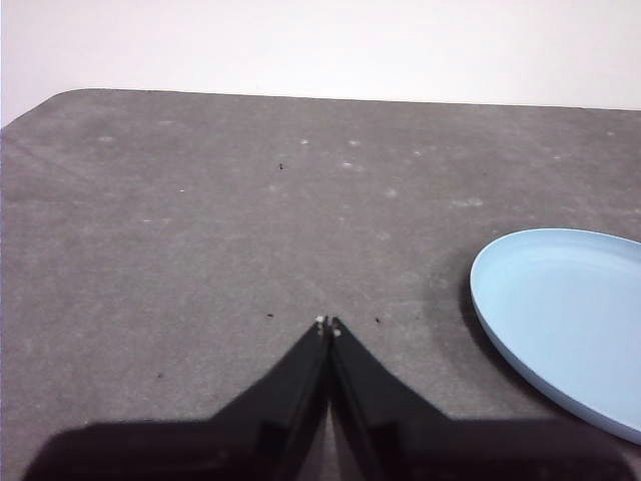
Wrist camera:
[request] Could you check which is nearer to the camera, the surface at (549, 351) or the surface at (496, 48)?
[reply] the surface at (549, 351)
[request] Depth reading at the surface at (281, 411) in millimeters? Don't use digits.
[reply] eighty-one millimetres
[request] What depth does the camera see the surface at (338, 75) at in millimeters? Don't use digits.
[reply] seven hundred forty-two millimetres
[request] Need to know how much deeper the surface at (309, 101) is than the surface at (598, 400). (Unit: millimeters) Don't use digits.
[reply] four hundred seventy-one millimetres
